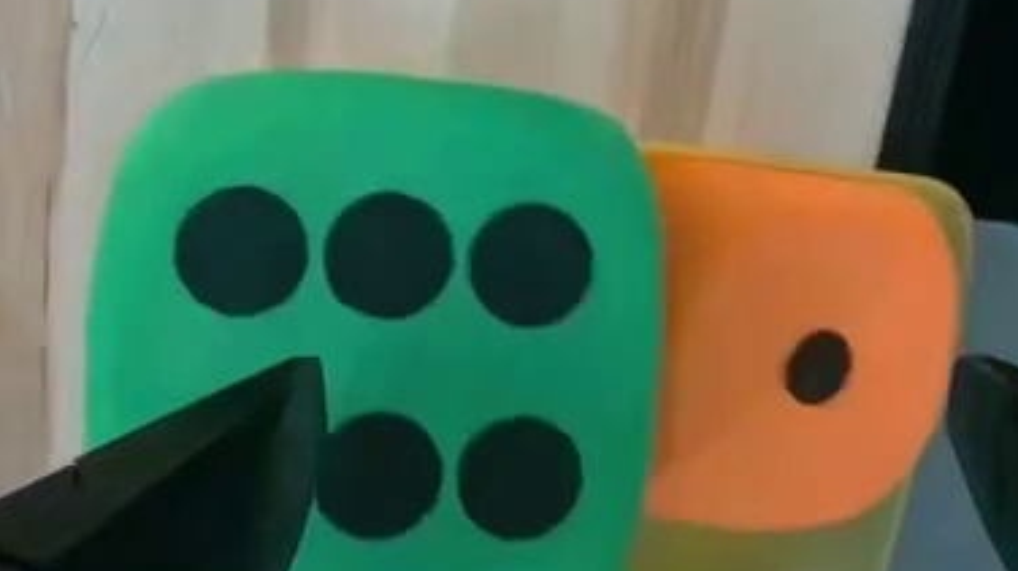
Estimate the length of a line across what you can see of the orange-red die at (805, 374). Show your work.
Physical span ≈ 8.1 cm
Opposite edges: (805, 169), (805, 526)
Apparent span = 526 - 169 = 357 px
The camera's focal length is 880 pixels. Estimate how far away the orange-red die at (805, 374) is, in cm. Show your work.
Depth = focal length × physical span / apparent span = 880 × 8.1 / 357 = 20.0 cm
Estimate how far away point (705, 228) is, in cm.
17.4
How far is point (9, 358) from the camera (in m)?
0.218
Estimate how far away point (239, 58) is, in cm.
21.8
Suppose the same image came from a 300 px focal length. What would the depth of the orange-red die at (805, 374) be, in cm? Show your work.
Depth = focal length × physical span / apparent span = 300 × 8.1 / 357 = 6.8 cm
